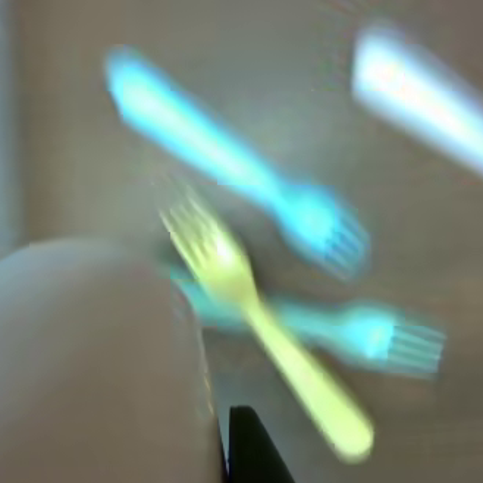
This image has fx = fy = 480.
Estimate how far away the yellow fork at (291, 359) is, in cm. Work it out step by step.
Real size ≈ 16.9 cm
Edges: (174, 202), (364, 457)
Size in pixels = √((364 − 174)² + (457 − 202)²) = 318 px
Depth = focal length × real size ÷ size in pixels = 480 × 16.9 ÷ 318 = 25.5 cm
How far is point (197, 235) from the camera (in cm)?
24.6
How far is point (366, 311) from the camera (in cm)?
25.4
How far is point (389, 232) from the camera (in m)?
0.252
